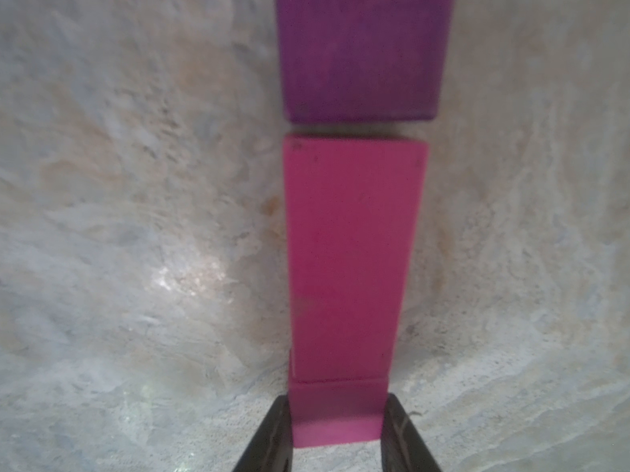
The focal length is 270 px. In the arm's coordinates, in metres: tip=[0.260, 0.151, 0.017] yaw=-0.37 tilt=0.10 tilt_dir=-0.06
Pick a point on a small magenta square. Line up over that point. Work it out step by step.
Small magenta square: at (336, 418)
Going straight down, the gripper lands at: (337, 402)
Gap right in the picture ≈ -0.001 m
Gap up in the picture ≈ 0.004 m
Picture right, in the arm's axes = (cos(yaw), sin(yaw)) = (cos(-0.37), sin(-0.37)) = (0.932, -0.362)
Picture up, in the arm's axes = (-sin(yaw), cos(yaw)) = (0.362, 0.932)
Move = gap right · picture right + gap up · picture up = -0.001 · (0.932, -0.362) + 0.004 · (0.362, 0.932) = (0.001, 0.004) m
New position = tip + move = (0.260, 0.151) + (0.001, 0.004) = (0.261, 0.155) m
Length of the move = √(0.001² + 0.004²) = 0.004 m
Lined up before the move (within 0.02 m)? 0.004 < 0.02, so yes
